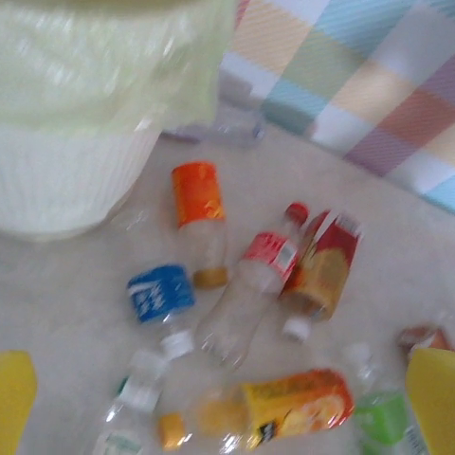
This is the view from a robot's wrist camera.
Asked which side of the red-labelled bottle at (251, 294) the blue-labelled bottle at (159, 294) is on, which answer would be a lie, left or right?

right

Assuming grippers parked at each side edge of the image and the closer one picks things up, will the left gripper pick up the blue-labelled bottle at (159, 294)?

yes

